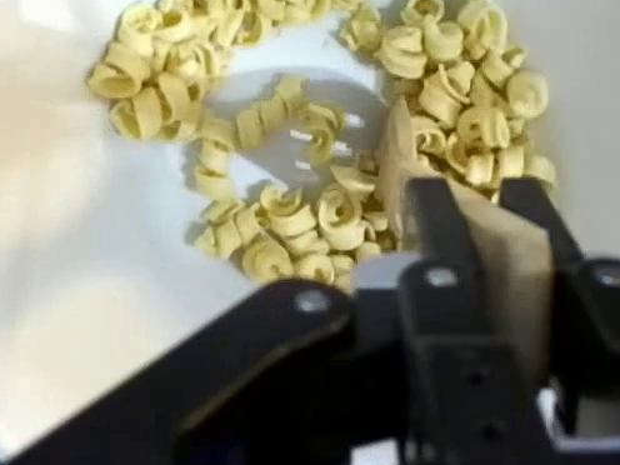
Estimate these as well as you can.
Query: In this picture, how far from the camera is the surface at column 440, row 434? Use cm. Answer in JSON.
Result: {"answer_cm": 9.1}
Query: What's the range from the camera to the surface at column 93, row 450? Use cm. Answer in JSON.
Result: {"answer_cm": 9.5}
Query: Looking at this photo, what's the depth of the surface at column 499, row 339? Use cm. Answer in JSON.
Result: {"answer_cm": 10.7}
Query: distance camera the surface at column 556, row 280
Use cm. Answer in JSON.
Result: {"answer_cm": 13.6}
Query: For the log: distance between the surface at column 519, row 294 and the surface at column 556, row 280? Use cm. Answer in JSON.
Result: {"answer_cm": 0.6}
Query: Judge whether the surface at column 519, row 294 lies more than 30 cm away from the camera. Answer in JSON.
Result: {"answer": false}
